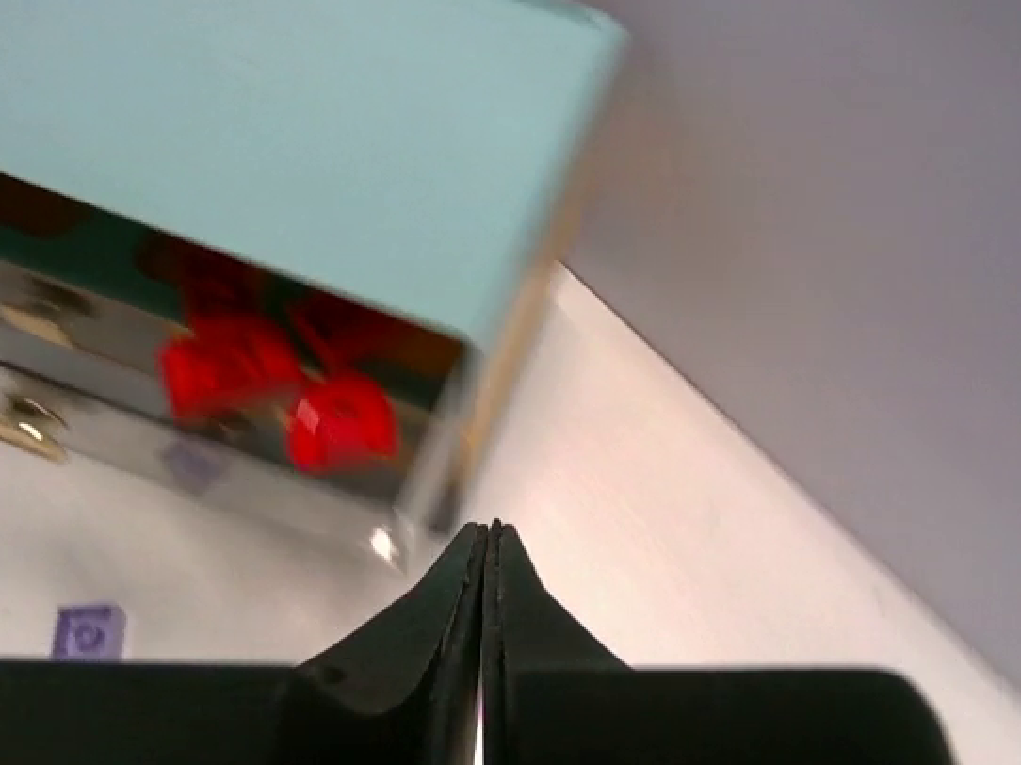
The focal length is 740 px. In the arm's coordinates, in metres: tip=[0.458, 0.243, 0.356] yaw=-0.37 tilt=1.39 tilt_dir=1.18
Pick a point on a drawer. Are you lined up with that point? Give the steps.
Drawer: pixel (49, 419)
Going straight down, the gripper lands at: (441, 756)
Gap right in the picture ≈ -0.173 m
Gap up in the picture ≈ 0.100 m
Picture right, in the arm's axes = (cos(yaw), sin(yaw)) = (cos(-0.37), sin(-0.37)) = (0.932, -0.362)
Picture up, in the arm's axes = (-sin(yaw), cos(yaw)) = (0.362, 0.932)
Move = gap right × picture right + gap up × picture up = -0.173 × (0.932, -0.362) + 0.100 × (0.362, 0.932) = (-0.125, 0.156) m
Goal = tip + move = (0.458, 0.243) + (-0.125, 0.156) = (0.333, 0.399) m
Length of the move = √((-0.125)² + 0.156²) = 0.200 m
Lined up (within 0.02 m)? 0.200 ≥ 0.02, so no
